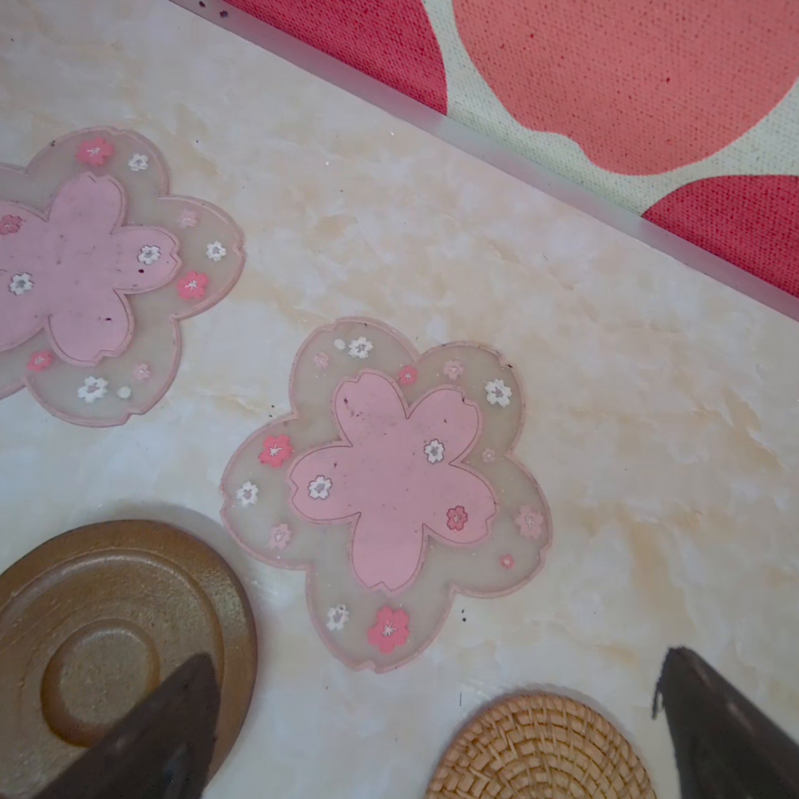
1. What's the planar correction from the current tool axis to the tan woven rattan round coaster located at (540, 778)? (in inches) No need to be exact. Format: JSON Use signs: + is left and down.
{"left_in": -2, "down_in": 5}
2. Compute the depth of the brown coaster located at (123, 597) in camera coordinates. (in inches) No need to be exact. Format: JSON
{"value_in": 7}
3. What is the distance that the fingertips are from the flower coaster located at (383, 493)? (in inches) No need to be exact. Format: JSON
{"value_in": 5}
